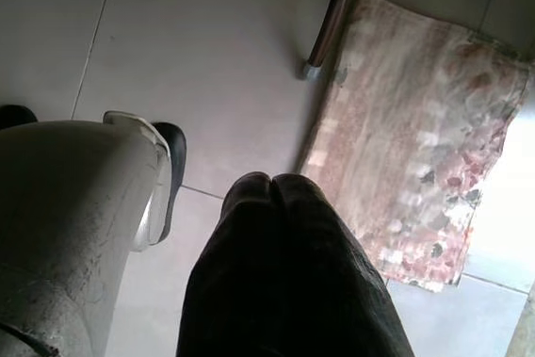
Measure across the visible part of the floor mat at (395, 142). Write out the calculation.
Real span ≈ 31.1 cm
Opposite edges: (319, 116), (488, 175)
Apparent span = √((488 - 319)² + (175 - 116)²) = 179 px
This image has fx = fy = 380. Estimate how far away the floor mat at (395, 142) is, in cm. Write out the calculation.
Distance from the camera = focal length × real span / apparent span = 380 × 31.1 / 179 = 66.0 cm
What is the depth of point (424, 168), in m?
0.64
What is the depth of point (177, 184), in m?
0.62
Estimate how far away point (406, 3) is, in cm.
61.3
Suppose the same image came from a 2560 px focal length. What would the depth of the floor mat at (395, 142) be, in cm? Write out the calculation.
Distance from the camera = focal length × real span / apparent span = 2560 × 31.1 / 179 = 444.8 cm
